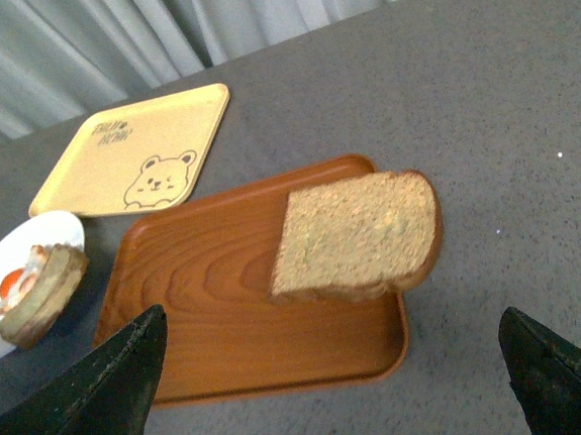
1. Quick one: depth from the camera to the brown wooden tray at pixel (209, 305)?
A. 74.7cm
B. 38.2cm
B
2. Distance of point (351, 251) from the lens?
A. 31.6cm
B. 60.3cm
A
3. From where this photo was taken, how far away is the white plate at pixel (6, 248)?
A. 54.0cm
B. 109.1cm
A
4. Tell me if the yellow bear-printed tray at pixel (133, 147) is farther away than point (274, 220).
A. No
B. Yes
B
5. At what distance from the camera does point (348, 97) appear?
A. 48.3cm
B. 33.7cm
A
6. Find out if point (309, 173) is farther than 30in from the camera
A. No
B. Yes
A
